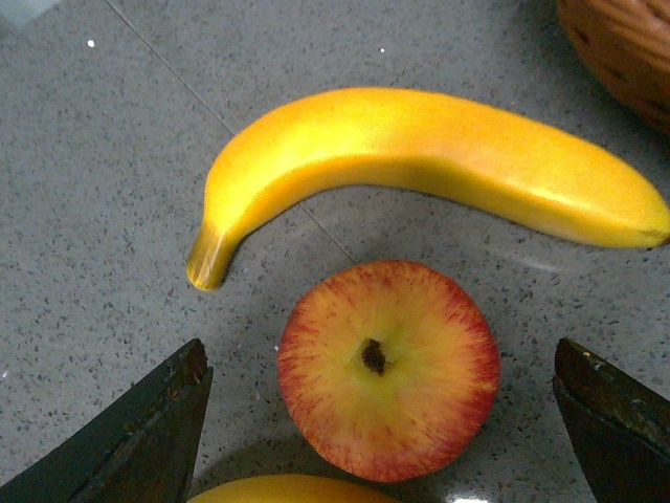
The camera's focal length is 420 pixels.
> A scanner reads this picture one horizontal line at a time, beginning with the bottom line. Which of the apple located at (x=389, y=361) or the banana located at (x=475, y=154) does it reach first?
the apple
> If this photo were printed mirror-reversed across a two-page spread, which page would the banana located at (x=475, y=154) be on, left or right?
left
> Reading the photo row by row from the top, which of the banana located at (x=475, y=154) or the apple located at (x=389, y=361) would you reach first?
the banana
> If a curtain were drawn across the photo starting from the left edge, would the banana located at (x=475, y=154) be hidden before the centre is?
no
